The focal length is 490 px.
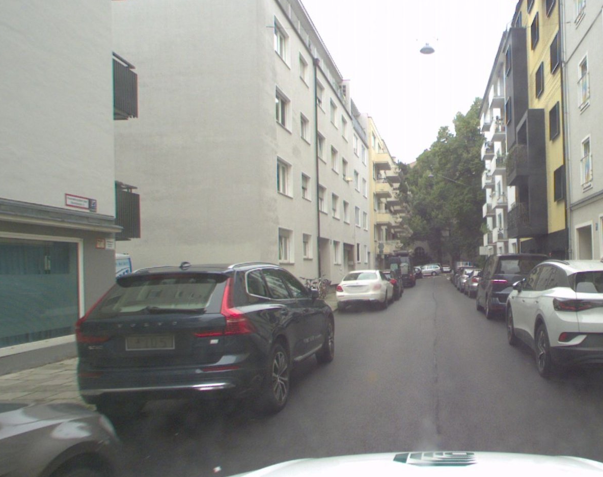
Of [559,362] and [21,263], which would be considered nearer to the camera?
[559,362]

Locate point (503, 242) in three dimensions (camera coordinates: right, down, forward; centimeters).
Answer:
(1576, 24, 3632)

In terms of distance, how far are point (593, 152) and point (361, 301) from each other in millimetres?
9682

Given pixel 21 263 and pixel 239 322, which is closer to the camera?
pixel 239 322

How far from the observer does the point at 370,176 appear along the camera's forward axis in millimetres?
44509

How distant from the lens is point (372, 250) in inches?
1734

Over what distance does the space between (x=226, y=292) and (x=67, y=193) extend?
5.78 m

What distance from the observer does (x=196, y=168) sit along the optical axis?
1951cm

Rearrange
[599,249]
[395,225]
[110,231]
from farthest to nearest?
[395,225]
[599,249]
[110,231]

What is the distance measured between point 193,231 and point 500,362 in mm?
14098

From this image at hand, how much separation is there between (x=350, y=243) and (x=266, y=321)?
2944 centimetres

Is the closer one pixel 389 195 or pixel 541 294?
pixel 541 294

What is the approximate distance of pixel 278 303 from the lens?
6126 mm

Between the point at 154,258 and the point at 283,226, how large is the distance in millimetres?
4867

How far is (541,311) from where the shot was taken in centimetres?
609

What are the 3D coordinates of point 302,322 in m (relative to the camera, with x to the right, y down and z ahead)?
(0.05, 1.10, 6.69)

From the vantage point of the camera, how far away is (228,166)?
19.2 metres

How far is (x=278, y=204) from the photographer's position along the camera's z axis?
20.7 m

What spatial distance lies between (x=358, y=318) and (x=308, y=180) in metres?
11.6

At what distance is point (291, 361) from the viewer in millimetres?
6139

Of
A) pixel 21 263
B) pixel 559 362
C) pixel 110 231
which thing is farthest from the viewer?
pixel 110 231

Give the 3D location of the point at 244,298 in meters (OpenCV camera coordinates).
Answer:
(-0.55, 0.63, 5.47)

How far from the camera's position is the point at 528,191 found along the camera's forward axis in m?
25.0
